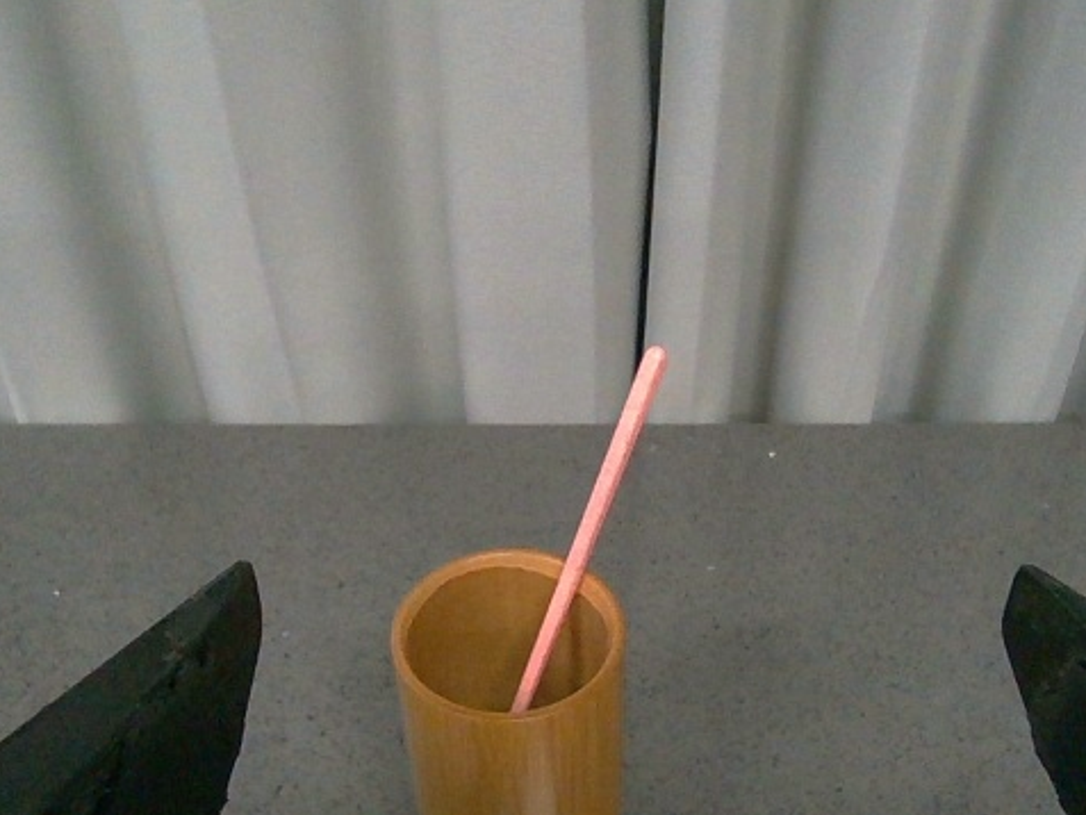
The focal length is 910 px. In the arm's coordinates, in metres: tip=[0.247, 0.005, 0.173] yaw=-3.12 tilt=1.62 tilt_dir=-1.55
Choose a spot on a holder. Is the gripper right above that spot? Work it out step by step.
Holder: at (511, 738)
Where the gripper would land: below the picture
Gap right in the picture: about -0.022 m
Gap up in the picture: about 0.123 m
Picture right, in the arm's axes = (cos(yaw), sin(yaw)) = (cos(-3.12), sin(-3.12)) = (-1.000, -0.022)
Picture up, in the arm's axes = (-sin(yaw), cos(yaw)) = (0.022, -1.000)
Move = gap right * picture right + gap up * picture up = -0.022 * (-1.000, -0.022) + 0.123 * (0.022, -1.000) = (0.025, -0.123) m
New position = tip + move = (0.247, 0.005) + (0.025, -0.123) = (0.272, -0.118) m
Length of the move = sqrt(0.025^2 + (-0.123)^2) = 0.126 m
Lined up (within 0.02 m)? 0.126 >= 0.02, so no
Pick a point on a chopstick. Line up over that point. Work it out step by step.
Chopstick: at (590, 520)
Where the gripper would land: below the picture
Gap right in the picture: about 0.005 m
Gap up in the picture: about 0.187 m
Picture right, in the arm's axes = (cos(yaw), sin(yaw)) = (cos(-3.12), sin(-3.12)) = (-1.000, -0.022)
Picture up, in the arm's axes = (-sin(yaw), cos(yaw)) = (0.022, -1.000)
Move = gap right * picture right + gap up * picture up = 0.005 * (-1.000, -0.022) + 0.187 * (0.022, -1.000) = (-0.001, -0.187) m
New position = tip + move = (0.247, 0.005) + (-0.001, -0.187) = (0.246, -0.182) m
Length of the move = sqrt((-0.001)^2 + (-0.187)^2) = 0.187 m
Lined up to begin with (within 0.02 m)? 0.187 >= 0.02, so no
